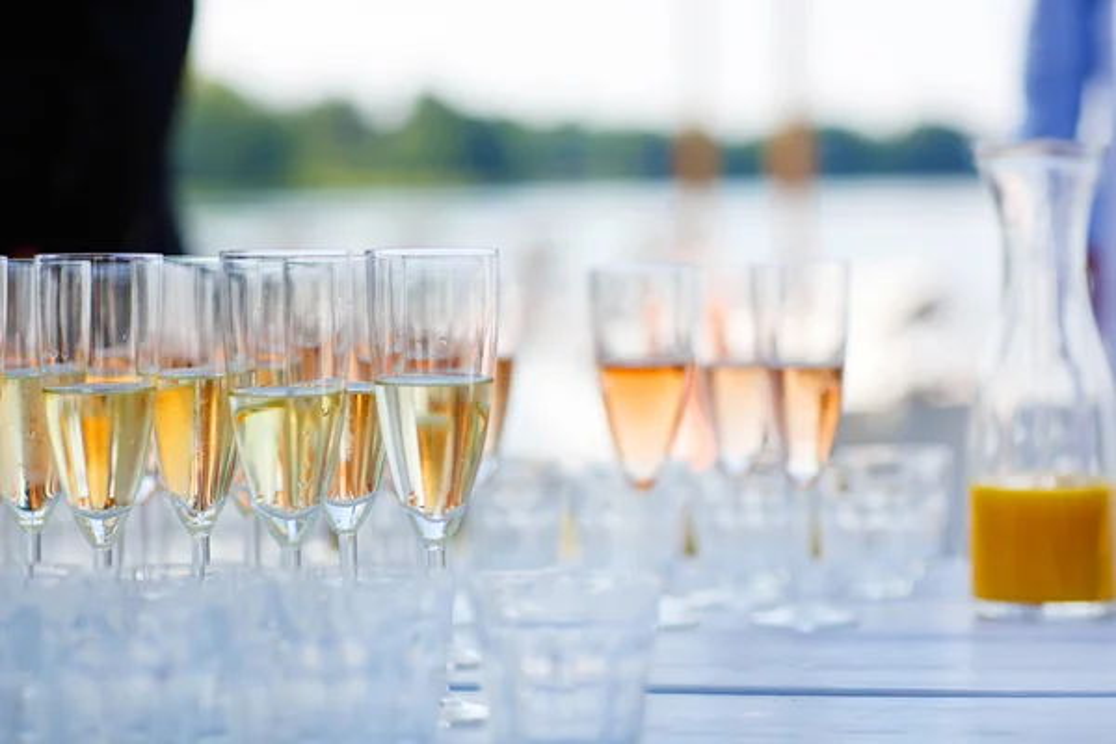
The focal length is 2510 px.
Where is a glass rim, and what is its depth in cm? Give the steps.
Position in the image: (568, 577)
Endpoints: (469, 577), (661, 579)
Apparent span = sqrt((661 - 469)^2 + (579 - 577)^2) = 192 px
Physical span ≈ 7.2 cm
Depth = focal length * physical span / apparent span = 2510 * 7.2 / 192 = 94.1 cm
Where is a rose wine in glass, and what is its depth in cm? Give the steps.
Position in the image: (804, 413)
Endpoints: (804, 265), (808, 629)
Apparent span = sqrt((808 - 804)^2 + (629 - 265)^2) = 364 px
Physical span ≈ 18.3 cm
Depth = focal length * physical span / apparent span = 2510 * 18.3 / 364 = 126.2 cm
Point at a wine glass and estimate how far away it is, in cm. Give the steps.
Position in the image: (436, 389)
Endpoints: (428, 252), (447, 724)
Apparent span = sqrt((447 - 428)^2 + (724 - 252)^2) = 472 px
Physical span ≈ 19.9 cm
Depth = focal length * physical span / apparent span = 2510 * 19.9 / 472 = 105.8 cm
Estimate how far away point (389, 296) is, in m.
1.04
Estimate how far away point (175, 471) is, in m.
1.08
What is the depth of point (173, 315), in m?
1.07
